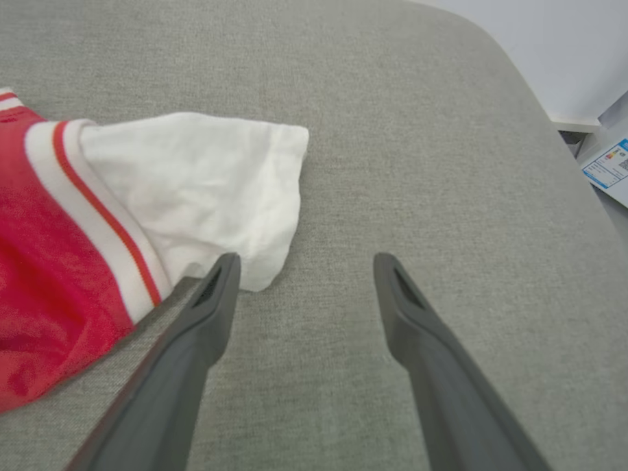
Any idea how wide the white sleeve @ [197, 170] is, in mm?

approx. 73 mm

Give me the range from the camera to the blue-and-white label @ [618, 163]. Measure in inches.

approx. 26.5 in

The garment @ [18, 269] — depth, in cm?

approx. 11.6 cm

